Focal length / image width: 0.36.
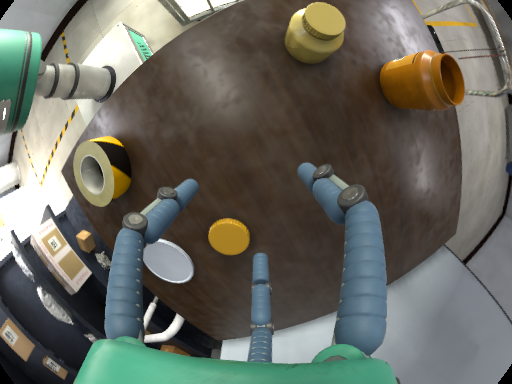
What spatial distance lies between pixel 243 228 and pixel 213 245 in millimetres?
80

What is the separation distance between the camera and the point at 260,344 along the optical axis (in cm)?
9.5

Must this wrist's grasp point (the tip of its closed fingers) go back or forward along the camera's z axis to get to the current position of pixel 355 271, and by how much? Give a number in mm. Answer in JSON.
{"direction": "back", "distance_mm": 118}

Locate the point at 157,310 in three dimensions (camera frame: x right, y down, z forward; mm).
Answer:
(-1057, 1271, 1515)

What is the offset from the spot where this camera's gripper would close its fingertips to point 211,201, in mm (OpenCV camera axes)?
(-83, 0, 189)

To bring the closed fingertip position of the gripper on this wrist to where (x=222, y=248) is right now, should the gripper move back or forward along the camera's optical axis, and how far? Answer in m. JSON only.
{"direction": "forward", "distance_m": 0.214}

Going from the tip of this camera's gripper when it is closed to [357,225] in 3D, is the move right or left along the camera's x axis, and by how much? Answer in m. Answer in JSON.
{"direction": "right", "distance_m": 0.042}

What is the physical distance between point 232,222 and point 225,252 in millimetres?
79

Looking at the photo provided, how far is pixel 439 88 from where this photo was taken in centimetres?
13.5

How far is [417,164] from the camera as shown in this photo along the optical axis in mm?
315

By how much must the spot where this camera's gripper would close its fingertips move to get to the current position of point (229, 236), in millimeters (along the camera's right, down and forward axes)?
(-50, 72, 201)

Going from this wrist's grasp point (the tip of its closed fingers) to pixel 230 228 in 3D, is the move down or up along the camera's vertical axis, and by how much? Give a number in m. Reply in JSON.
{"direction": "down", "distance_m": 0.054}

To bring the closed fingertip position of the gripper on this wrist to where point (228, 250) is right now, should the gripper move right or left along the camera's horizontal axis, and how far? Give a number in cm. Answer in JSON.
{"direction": "left", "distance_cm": 5.5}

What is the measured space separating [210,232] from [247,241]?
0.078 meters

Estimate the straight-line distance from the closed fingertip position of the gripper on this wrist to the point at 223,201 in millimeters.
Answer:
198

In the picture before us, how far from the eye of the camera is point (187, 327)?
1.617 metres

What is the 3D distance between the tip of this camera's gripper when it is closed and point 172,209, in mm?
74

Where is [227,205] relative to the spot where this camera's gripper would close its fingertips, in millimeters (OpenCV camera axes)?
(-52, 8, 192)

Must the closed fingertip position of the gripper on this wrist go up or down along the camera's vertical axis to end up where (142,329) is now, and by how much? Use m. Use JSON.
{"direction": "down", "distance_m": 0.030}

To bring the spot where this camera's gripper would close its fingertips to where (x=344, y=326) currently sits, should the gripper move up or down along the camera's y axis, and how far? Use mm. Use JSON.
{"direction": "down", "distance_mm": 17}
